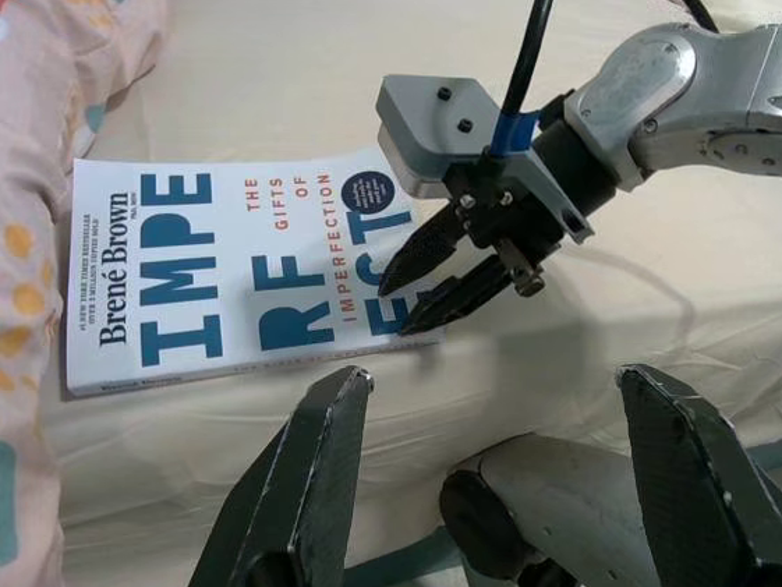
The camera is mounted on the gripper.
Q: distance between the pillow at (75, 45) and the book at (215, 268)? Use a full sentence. The real-world distance between the pillow at (75, 45) and the book at (215, 268) is approximately 18.4 centimeters.
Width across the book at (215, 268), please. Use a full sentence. The book at (215, 268) measures 16.3 centimeters across.
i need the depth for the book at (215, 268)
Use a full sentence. The distance from the camera to the book at (215, 268) is 31.3 centimeters.
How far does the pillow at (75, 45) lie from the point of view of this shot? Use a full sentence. Measured from the camera, the pillow at (75, 45) is 35.6 centimeters away.
